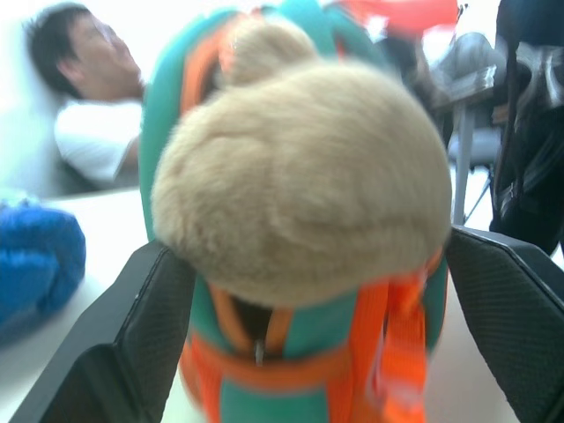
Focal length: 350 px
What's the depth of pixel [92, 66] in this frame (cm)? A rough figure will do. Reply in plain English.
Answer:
Relative to the camera, pixel [92, 66] sits at a depth of 87 centimetres.
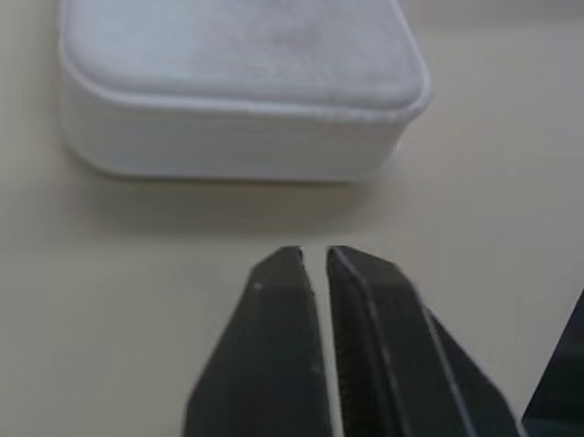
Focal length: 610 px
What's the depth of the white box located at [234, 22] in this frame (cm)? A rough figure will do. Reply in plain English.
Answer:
Relative to the camera, the white box located at [234, 22] sits at a depth of 13 centimetres.
